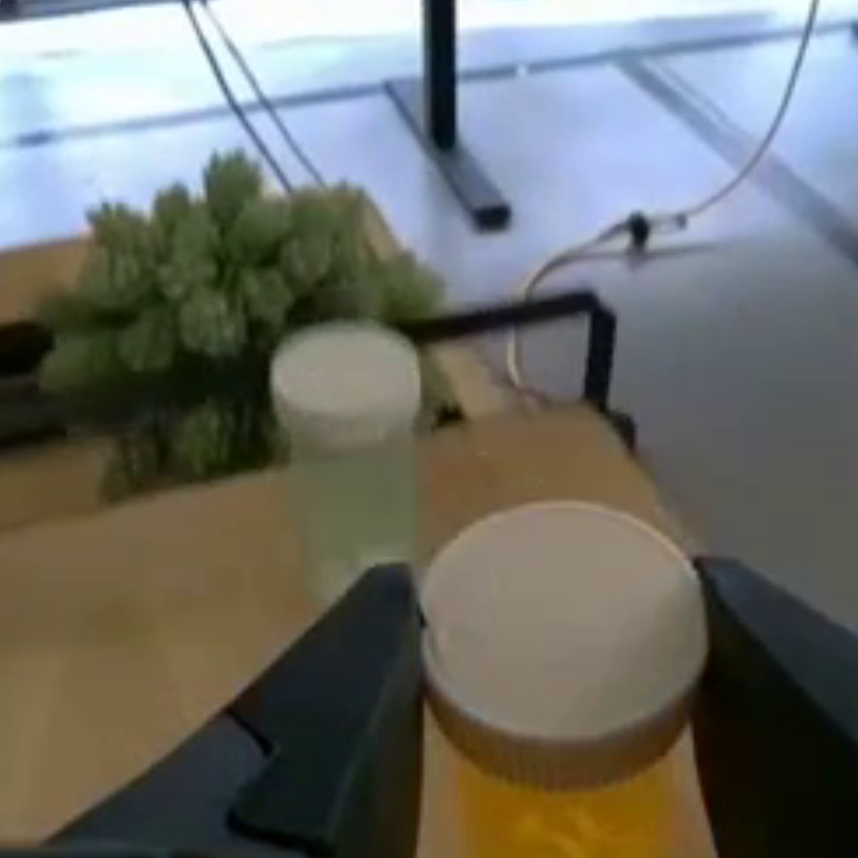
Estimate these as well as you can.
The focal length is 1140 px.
In terms of width, is the white cap located at (x=348, y=372) smaller than 50 mm? Reply YES or NO.
YES
If the robot picked up the white cap located at (x=348, y=372), which horizontal direction would it need to carry it to reach the yellow-orange bottle?
right
hey, quick one: which side does the plant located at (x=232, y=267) need to scoot toward to be centred horizontally in the picture?
right
Which vertical direction in the frame gets the white cap located at (x=348, y=372) over to the yellow-orange bottle?
down
